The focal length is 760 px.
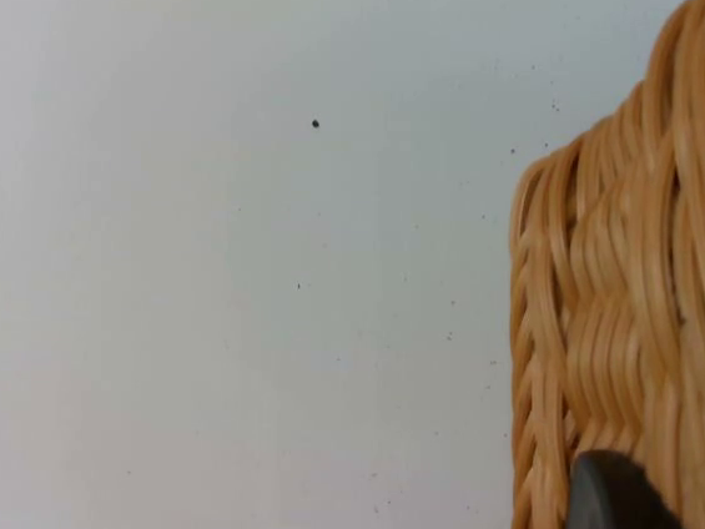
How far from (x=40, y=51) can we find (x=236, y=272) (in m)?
0.084

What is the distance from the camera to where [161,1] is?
0.241 metres

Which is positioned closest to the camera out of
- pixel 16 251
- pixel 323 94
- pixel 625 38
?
pixel 16 251

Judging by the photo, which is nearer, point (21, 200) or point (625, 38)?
point (21, 200)

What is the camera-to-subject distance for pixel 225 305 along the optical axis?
0.769ft

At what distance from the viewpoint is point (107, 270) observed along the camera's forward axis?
0.739 feet

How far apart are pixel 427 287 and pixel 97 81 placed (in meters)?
0.120

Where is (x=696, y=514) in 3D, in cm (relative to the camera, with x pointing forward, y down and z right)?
(10.0, 3.3, 4.5)

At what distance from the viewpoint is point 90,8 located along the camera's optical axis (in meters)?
0.234

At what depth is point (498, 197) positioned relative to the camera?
0.270m

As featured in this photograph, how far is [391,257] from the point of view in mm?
254

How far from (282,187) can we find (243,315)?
0.139ft

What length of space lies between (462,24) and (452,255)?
8.3cm

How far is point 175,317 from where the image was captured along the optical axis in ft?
0.753

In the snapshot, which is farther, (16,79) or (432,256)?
(432,256)

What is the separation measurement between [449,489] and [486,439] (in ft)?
0.068

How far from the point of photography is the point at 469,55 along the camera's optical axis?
0.895 ft

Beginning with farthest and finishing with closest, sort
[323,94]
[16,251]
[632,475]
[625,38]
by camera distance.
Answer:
1. [625,38]
2. [323,94]
3. [16,251]
4. [632,475]

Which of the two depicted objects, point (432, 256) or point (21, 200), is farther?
point (432, 256)

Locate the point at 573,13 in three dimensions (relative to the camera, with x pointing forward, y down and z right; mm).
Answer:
(292, -95, 84)

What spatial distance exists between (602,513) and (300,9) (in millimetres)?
202

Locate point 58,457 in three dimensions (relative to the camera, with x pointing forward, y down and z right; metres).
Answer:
(0.215, 0.053, -0.081)

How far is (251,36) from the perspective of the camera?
248 mm
